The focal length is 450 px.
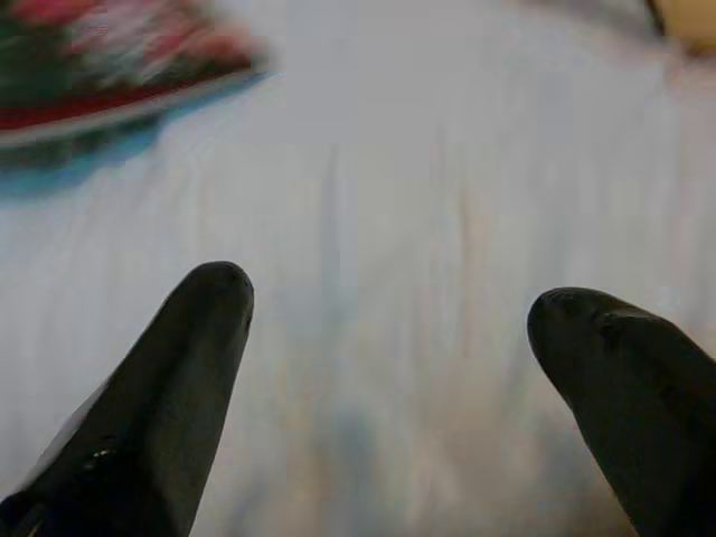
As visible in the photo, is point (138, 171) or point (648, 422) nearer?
point (648, 422)

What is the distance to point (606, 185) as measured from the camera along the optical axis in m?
0.189

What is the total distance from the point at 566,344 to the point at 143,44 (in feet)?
0.887

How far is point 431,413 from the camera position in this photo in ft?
0.557

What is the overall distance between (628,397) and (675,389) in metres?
0.010

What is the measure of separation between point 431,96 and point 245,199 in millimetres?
108

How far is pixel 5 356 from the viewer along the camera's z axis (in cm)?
19.2

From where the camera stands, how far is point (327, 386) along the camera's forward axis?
0.175 meters

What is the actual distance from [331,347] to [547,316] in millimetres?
99

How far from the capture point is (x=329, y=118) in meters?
0.229

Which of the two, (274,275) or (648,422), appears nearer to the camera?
(648,422)

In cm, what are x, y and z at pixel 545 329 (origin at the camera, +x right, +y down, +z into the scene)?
(4.0, 1.3, 9.8)

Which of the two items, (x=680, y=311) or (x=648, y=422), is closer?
(x=648, y=422)

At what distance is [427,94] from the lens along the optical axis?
231 mm

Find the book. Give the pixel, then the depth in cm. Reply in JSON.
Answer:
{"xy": [111, 66], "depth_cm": 24.2}

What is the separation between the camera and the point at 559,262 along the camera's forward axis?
0.584 ft

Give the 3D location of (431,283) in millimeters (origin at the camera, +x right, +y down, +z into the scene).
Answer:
(29, 6, 182)

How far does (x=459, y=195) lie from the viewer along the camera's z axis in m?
0.197
